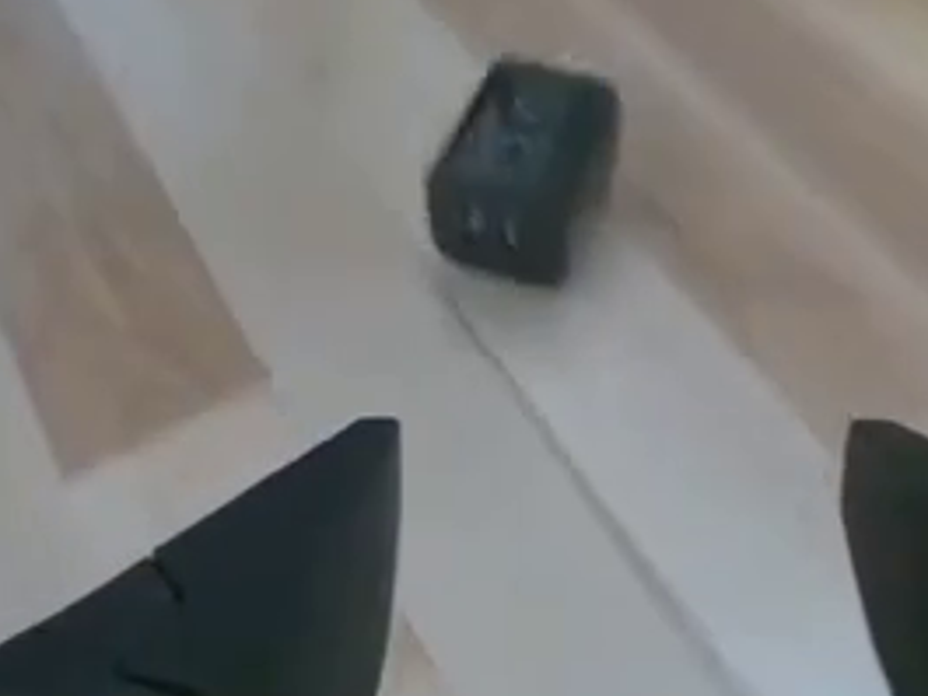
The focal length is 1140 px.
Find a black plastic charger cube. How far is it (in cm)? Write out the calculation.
Location: (527, 166)
Edge pixels: (493, 271), (552, 69)
Size in the image = sqrt((552 - 493)^2 + (271 - 69)^2) = 210 px
Real size: about 4.7 cm
Depth = focal length * real size / size in the image = 1140 * 4.7 / 210 = 25.5 cm
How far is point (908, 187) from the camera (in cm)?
27.0
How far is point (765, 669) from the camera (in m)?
0.200
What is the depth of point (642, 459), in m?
0.227
